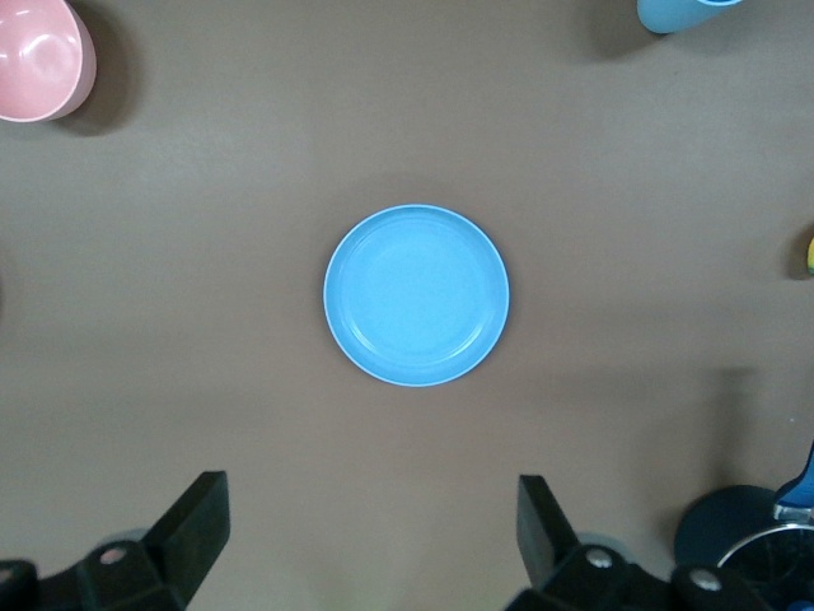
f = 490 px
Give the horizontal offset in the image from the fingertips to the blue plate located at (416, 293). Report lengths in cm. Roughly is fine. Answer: Right by 2 cm.
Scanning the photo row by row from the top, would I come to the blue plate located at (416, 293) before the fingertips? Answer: Yes.
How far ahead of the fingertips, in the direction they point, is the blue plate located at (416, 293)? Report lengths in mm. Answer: 384 mm.
